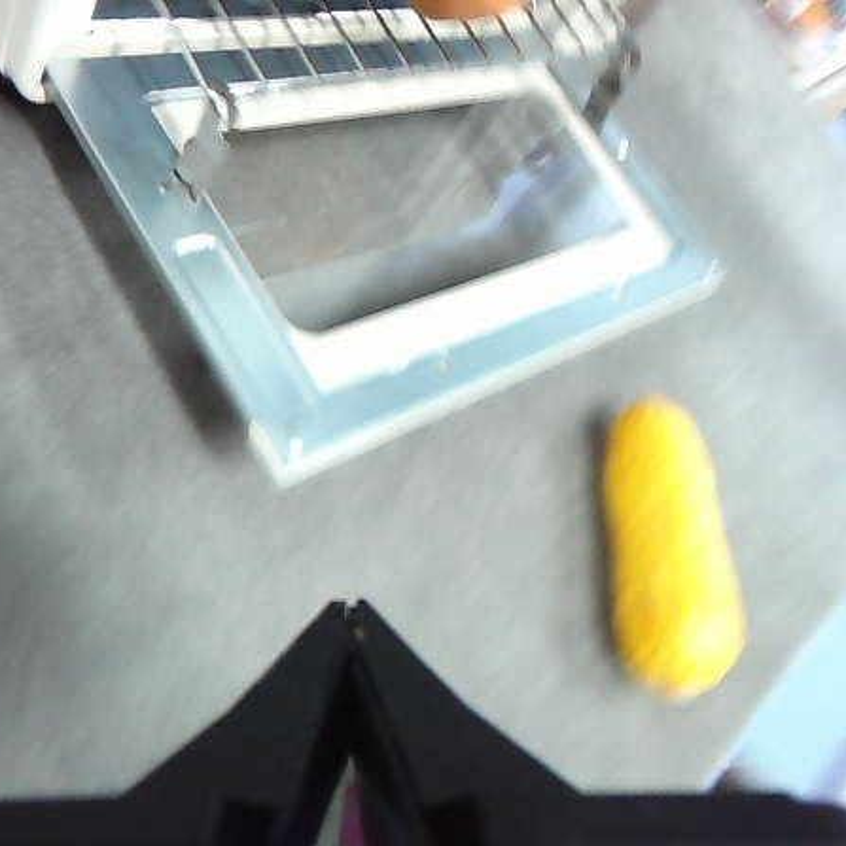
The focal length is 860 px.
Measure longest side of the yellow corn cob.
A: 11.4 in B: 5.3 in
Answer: B
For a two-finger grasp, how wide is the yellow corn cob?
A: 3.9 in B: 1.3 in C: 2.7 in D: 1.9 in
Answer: D
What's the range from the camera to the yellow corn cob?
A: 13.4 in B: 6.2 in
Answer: A
